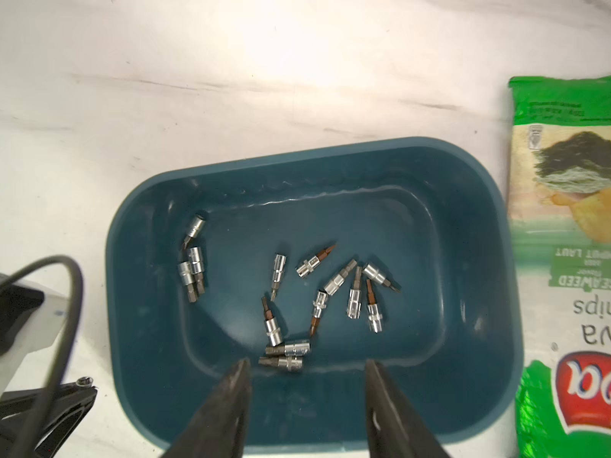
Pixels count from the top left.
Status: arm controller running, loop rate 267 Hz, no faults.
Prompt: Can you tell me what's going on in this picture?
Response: A dark teal tub holding a scattering of small metal bits sits on a pale marbled surface beside a green snack bag, with dark gripper fingers at the bottom edge.

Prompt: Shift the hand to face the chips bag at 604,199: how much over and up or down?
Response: 210 millimeters to the right / 24 millimeters up

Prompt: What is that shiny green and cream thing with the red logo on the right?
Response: It's a bag of seaweed-flavoured chips.

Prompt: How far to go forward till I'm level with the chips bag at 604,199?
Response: 112 millimeters

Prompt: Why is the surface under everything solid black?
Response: It isn't black; it's a whitish surface with faint marble-like streaks.

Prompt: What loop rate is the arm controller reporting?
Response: 267 Hz

